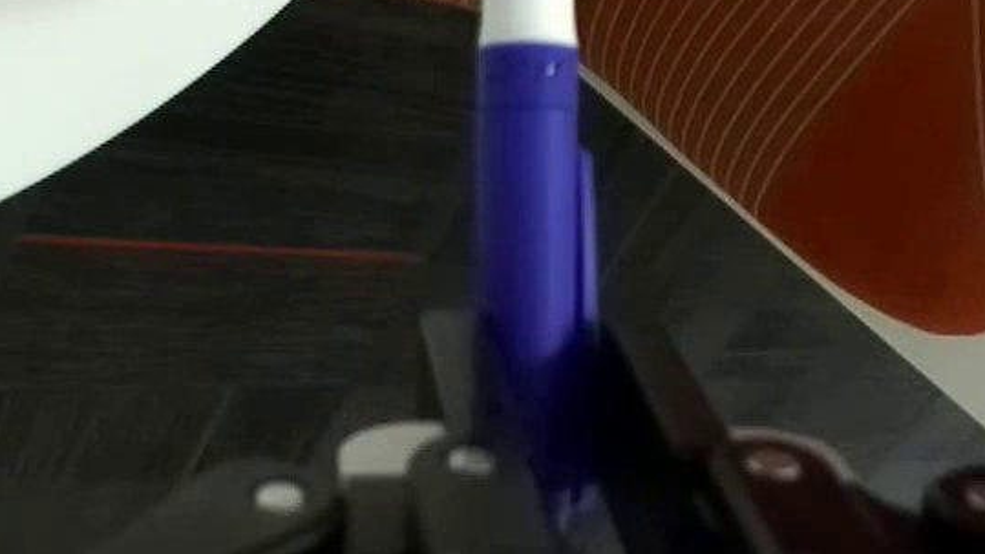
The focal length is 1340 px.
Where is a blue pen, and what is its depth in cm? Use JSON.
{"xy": [532, 233], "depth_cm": 16.2}
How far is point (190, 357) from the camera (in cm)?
160.6
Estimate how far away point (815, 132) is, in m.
0.825
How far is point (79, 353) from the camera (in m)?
1.507
